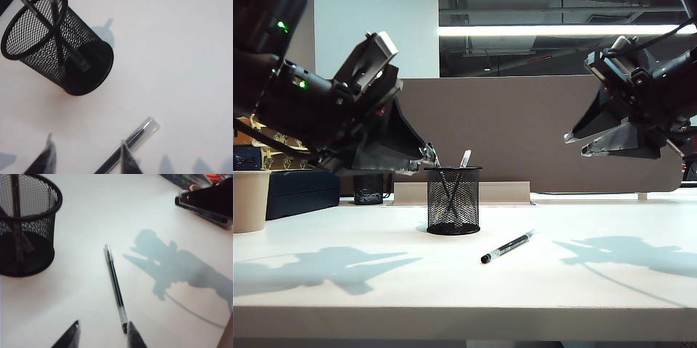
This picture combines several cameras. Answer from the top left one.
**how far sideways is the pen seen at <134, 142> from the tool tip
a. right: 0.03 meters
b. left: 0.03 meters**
a

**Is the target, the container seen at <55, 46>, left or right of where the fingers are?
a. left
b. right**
a

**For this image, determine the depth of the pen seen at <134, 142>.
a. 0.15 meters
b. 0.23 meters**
b

